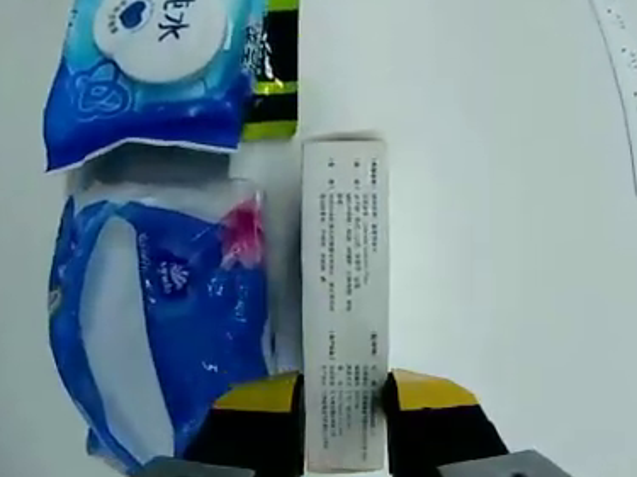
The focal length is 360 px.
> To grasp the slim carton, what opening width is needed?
1.0 in
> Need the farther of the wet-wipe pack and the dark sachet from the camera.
The dark sachet
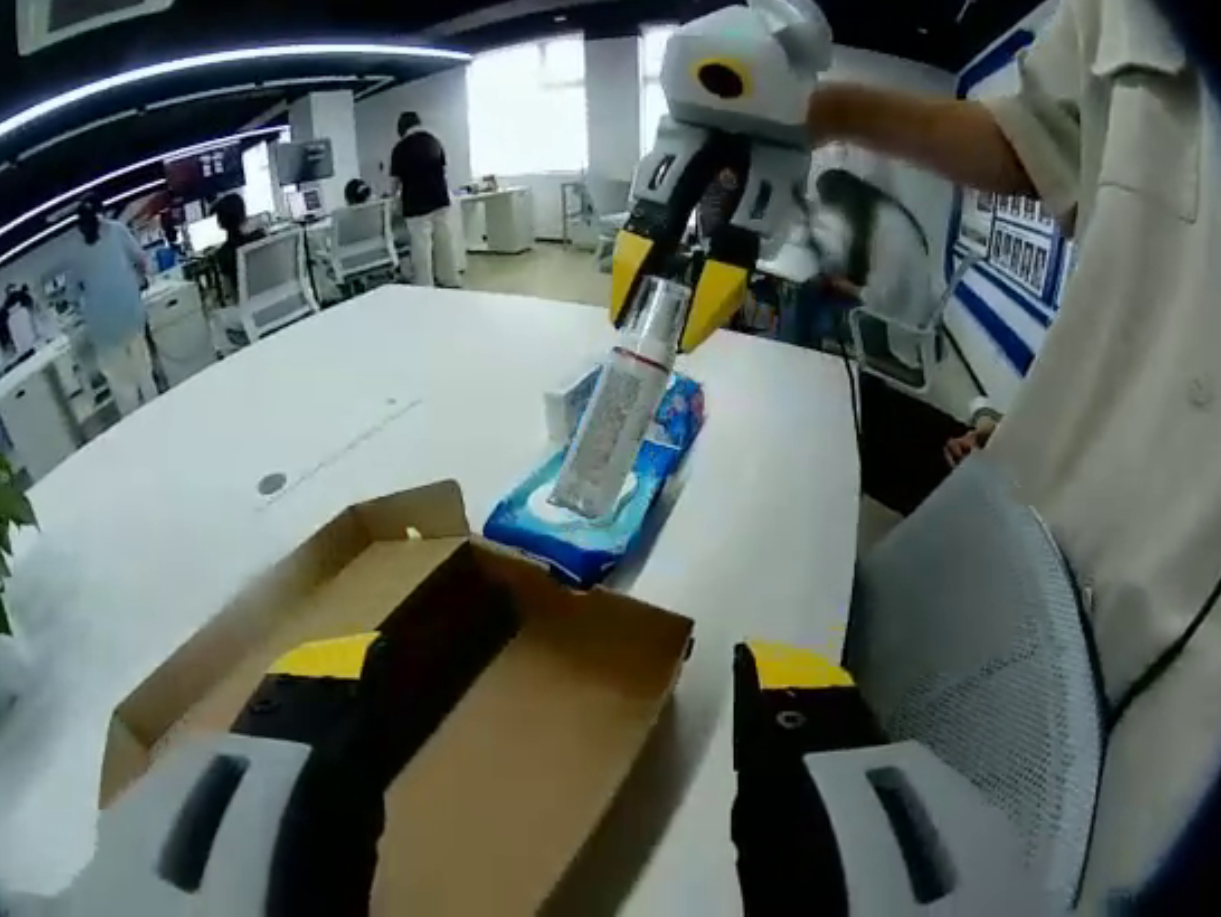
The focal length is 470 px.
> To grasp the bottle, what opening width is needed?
1.2 in
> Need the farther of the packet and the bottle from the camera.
The packet
